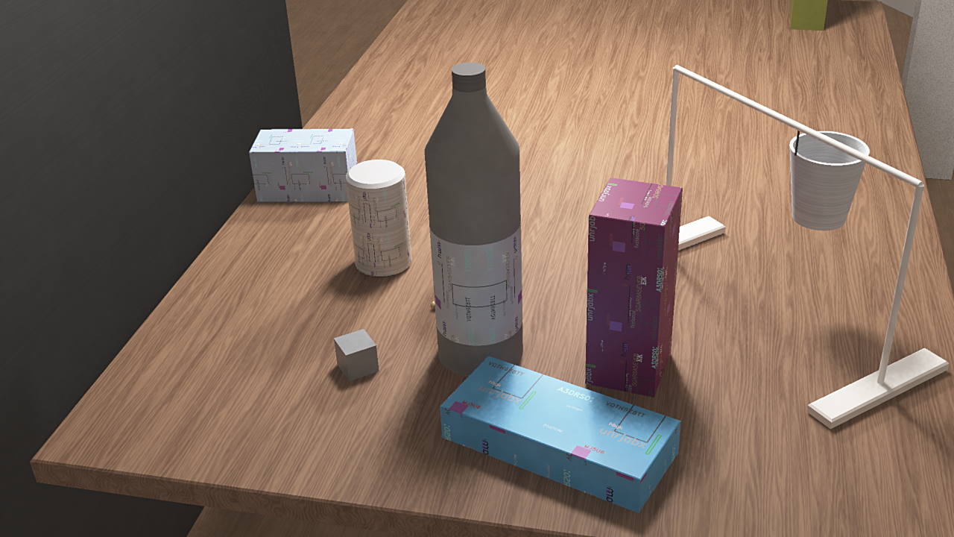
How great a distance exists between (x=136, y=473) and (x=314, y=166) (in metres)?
0.515

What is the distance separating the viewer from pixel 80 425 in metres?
1.064

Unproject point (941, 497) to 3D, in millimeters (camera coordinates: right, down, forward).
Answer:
(397, 196, 941)

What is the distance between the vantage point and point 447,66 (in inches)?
70.72

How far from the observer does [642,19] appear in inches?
76.78

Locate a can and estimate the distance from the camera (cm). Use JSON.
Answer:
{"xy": [378, 218], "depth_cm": 122.0}

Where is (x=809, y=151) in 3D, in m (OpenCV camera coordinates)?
(0.334, -0.118, 1.106)

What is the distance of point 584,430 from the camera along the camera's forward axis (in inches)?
38.25

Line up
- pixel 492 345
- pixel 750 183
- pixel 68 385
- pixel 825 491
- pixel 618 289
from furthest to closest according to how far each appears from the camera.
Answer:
pixel 68 385, pixel 750 183, pixel 492 345, pixel 618 289, pixel 825 491

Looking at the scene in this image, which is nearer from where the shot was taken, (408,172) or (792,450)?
(792,450)

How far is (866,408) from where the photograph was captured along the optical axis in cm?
103.5

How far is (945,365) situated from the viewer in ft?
3.536

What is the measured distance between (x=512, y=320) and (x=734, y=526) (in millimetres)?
293

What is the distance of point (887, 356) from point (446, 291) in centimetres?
42.1

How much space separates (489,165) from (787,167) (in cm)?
62.4

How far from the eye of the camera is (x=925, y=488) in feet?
3.123

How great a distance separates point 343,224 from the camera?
1373 millimetres

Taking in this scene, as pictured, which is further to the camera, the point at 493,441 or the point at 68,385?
the point at 68,385
